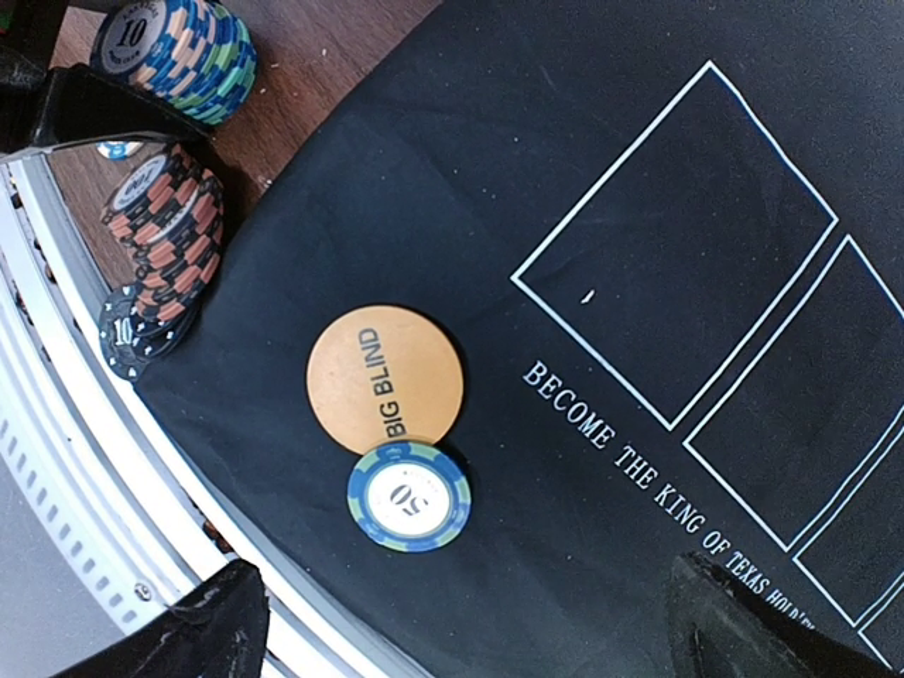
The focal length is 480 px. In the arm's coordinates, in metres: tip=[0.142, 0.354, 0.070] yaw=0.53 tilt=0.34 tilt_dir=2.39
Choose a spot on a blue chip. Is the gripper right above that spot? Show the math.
Blue chip: pixel (410, 493)
Going straight down, the gripper lands at: (483, 493)
Error right in the image ≈ -0.023 m
Error up in the image ≈ 0.001 m
Image right, in the arm's axes = (cos(yaw), sin(yaw)) = (cos(0.53), sin(0.53)) = (0.863, 0.506)
Image up, in the arm's axes = (-sin(yaw), cos(yaw)) = (-0.506, 0.863)
Move = error right · image right + error up · image up = -0.023 · (0.863, 0.506) + 0.001 · (-0.506, 0.863) = (-0.020, -0.011) m
Goal = tip + move = (0.142, 0.354) + (-0.020, -0.011) = (0.122, 0.343) m
Distance to move = √((-0.020)² + (-0.011)²) = 0.023 m
Lined up (within 0.02 m)? 0.023 ≥ 0.02, so no
